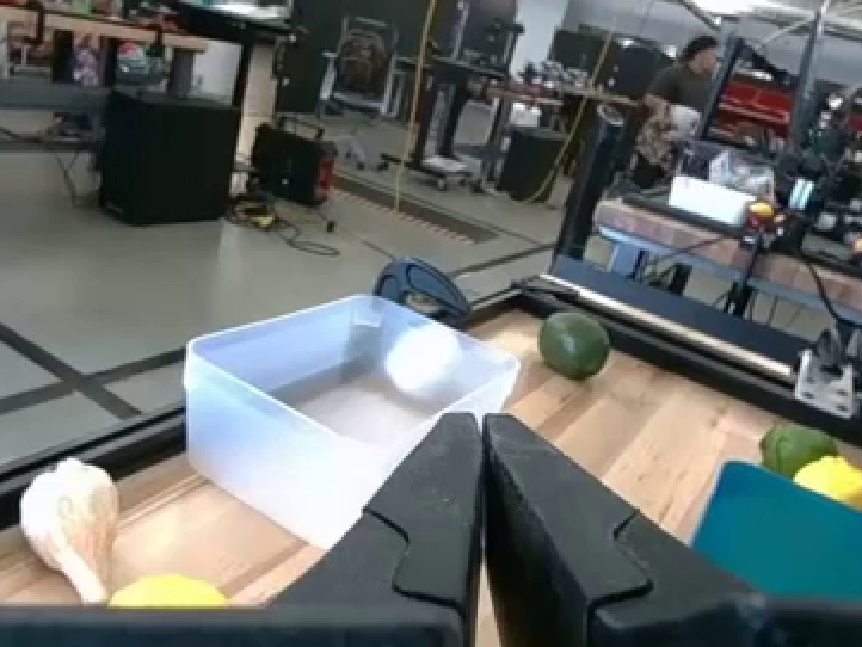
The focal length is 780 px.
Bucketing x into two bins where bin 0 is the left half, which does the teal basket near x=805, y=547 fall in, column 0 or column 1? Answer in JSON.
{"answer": "column 1"}
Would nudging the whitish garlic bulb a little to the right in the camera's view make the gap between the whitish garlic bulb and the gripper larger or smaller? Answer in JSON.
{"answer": "smaller"}
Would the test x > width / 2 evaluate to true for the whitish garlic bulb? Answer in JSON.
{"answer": "no"}
